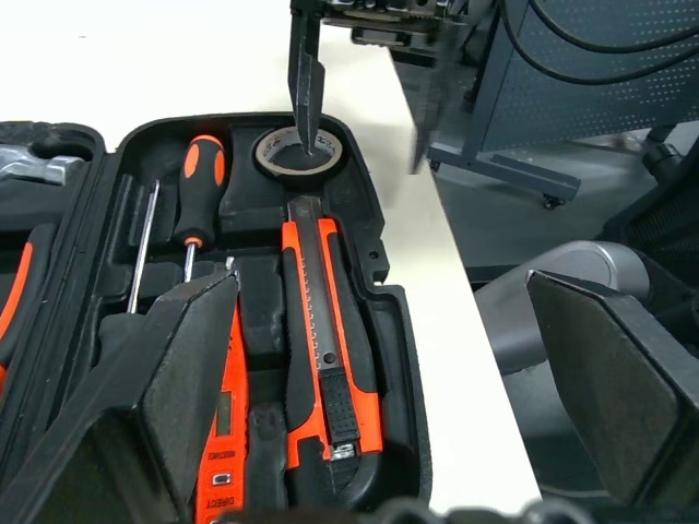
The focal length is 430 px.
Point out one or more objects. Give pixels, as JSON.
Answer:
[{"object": "tape ring", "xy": [301, 153]}]

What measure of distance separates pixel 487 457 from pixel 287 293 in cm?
11.2

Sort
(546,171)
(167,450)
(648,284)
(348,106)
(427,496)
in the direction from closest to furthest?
(167,450)
(427,496)
(348,106)
(648,284)
(546,171)

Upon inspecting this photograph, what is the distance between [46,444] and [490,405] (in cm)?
17.6

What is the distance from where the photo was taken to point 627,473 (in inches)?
2.71

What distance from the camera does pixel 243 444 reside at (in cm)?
16.1

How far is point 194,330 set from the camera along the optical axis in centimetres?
7.7

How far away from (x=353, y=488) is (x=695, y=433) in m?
0.13

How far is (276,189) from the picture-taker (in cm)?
24.4

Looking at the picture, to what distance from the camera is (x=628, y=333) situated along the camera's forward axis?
0.07 metres

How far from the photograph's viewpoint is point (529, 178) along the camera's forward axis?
1.24 metres

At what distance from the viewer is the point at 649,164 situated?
60.7 cm

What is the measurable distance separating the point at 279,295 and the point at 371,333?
0.152 ft

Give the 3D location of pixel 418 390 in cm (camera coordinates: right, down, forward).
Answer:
(2.8, 5.1, 17.2)

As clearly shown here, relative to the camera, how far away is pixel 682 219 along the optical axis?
0.55 metres

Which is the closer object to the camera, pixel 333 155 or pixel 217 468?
pixel 217 468

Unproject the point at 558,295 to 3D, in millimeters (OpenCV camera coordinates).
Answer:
(45, 7, 91)

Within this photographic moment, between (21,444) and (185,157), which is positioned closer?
(21,444)
